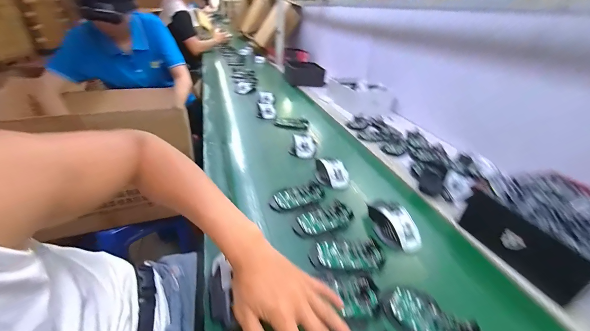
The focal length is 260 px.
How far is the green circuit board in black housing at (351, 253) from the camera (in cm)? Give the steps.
Opposite edges: (308, 256), (384, 255)
True size ≈ 12.0 cm
Size in pixels = sqrt((384 - 308)^2 + (256 - 255)^2) = 76 px
Depth = focal length * true size / size in pixels = 260 * 12.0 / 76 = 41.1 cm
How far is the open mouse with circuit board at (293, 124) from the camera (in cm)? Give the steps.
Opposite edges: (273, 122), (309, 124)
True size ≈ 12.2 cm
Size in pixels = sqrt((309 - 273)^2 + (124 - 122)^2) = 36 px
Depth = focal length * true size / size in pixels = 260 * 12.2 / 36 = 88.1 cm
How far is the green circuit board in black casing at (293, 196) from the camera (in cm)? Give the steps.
Opposite edges: (269, 204), (323, 188)
True size ≈ 11.7 cm
Size in pixels = sqrt((323 - 269)^2 + (204 - 188)^2) = 56 px
Depth = focal length * true size / size in pixels = 260 * 11.7 / 56 = 54.3 cm
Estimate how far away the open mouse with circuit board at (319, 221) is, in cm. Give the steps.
Opposite edges: (293, 231), (351, 209)
True size ≈ 11.4 cm
Size in pixels = sqrt((351 - 293)^2 + (231 - 209)^2) = 62 px
Depth = focal length * true size / size in pixels = 260 * 11.4 / 62 = 47.8 cm
